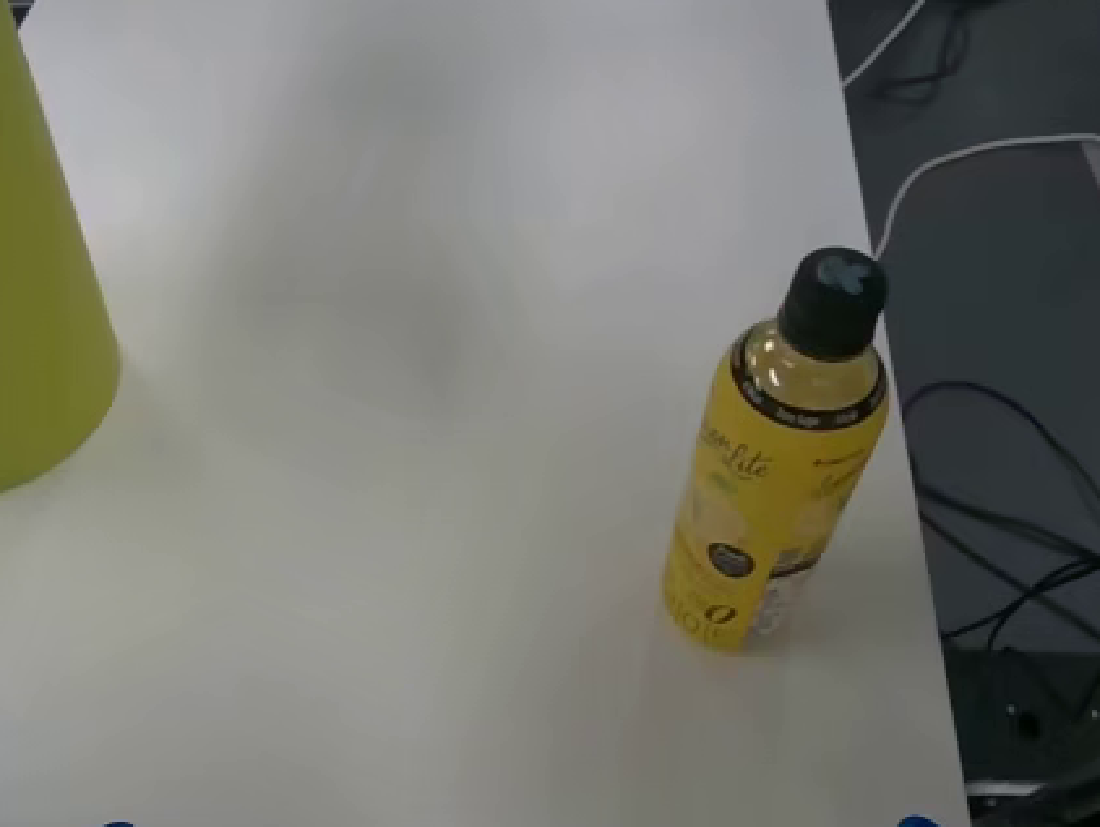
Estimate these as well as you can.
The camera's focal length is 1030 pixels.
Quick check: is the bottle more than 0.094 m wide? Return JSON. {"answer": false}
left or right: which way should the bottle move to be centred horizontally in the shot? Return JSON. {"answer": "left"}
